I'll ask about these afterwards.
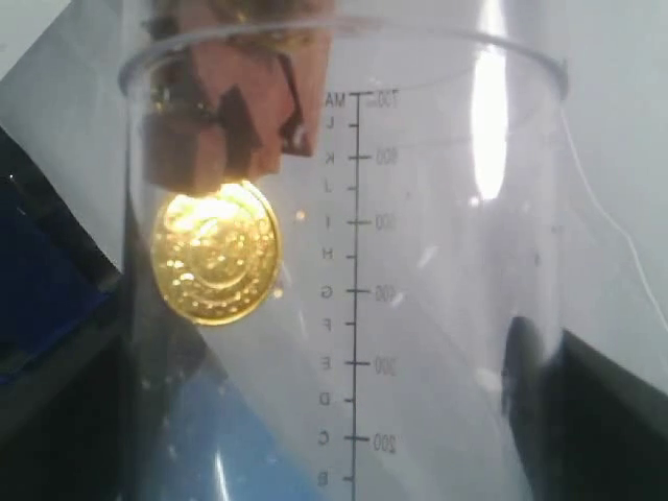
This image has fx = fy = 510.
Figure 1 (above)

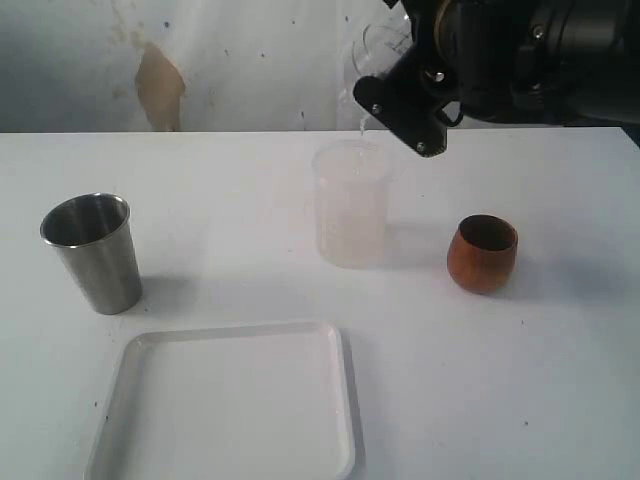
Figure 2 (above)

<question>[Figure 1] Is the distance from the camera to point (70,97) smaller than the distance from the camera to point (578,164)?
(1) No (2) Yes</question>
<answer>1</answer>
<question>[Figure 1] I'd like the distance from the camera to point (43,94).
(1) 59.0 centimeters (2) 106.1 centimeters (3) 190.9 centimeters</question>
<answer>1</answer>
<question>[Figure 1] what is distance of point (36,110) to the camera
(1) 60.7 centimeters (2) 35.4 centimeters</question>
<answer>1</answer>
